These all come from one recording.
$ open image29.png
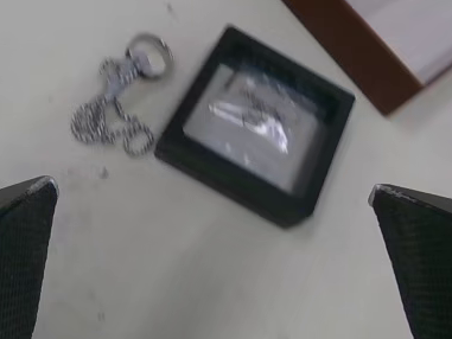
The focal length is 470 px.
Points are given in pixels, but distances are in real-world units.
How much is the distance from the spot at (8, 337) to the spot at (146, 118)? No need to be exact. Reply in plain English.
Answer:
It's about 13 cm.
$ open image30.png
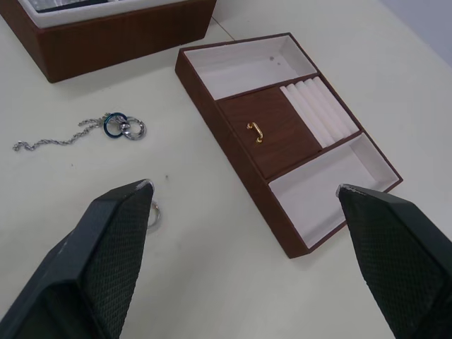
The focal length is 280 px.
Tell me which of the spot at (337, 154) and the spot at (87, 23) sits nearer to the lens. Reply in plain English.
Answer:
Looks like the spot at (87, 23).
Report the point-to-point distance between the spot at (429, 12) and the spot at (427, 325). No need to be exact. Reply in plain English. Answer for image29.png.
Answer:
I get 23 cm.
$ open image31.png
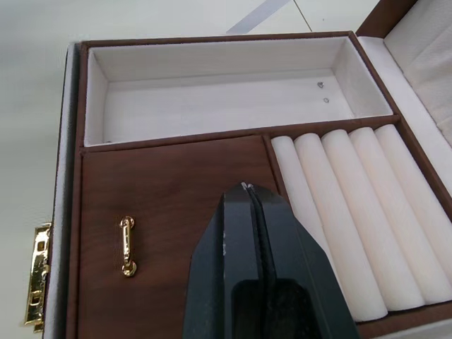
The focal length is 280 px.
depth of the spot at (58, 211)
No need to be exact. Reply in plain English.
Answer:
Approximately 10 cm.
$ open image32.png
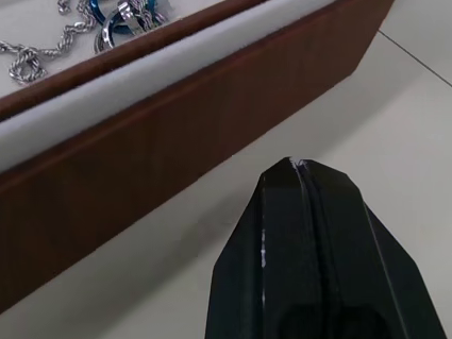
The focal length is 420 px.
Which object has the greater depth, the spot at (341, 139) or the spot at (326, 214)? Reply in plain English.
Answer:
Probably the spot at (341, 139).
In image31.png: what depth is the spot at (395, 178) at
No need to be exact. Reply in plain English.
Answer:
Maybe 13 cm.
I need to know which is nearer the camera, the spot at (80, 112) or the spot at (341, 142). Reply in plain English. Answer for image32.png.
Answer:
That's the spot at (80, 112).
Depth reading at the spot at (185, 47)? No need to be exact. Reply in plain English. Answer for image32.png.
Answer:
That's 9 cm.
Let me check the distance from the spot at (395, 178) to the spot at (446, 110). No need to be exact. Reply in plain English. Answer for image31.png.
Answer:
That's roughly 6 cm.
